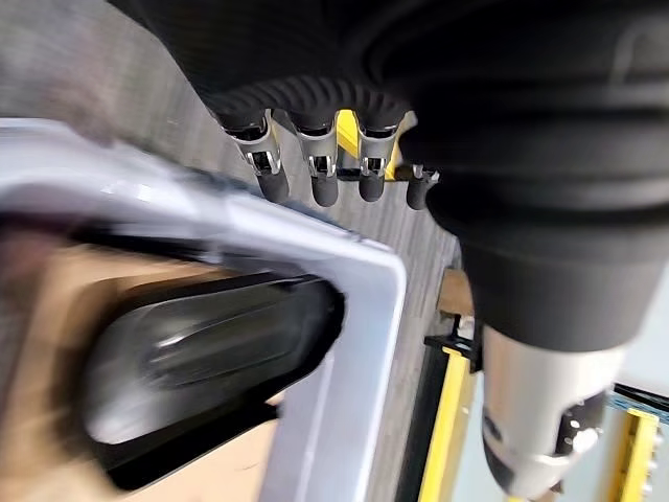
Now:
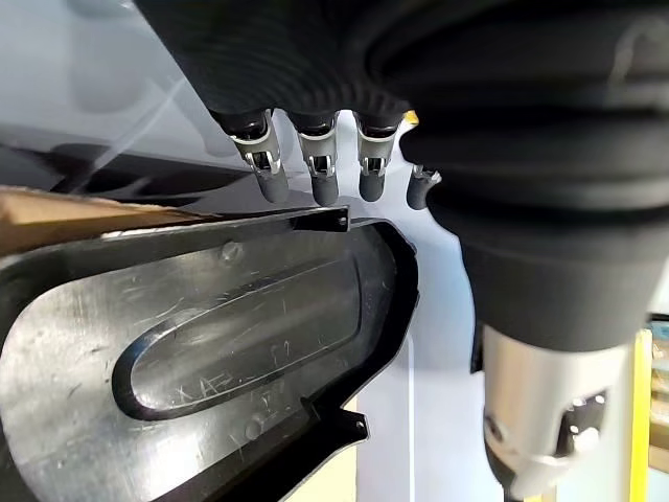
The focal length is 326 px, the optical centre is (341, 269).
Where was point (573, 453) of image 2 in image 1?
on the gripper
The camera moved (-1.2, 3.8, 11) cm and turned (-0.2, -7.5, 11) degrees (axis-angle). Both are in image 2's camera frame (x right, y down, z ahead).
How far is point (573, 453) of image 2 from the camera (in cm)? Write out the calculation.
Same point in image 1: it moves with the camera, so can't triangulate
Estimated depth ~ 7.1 cm
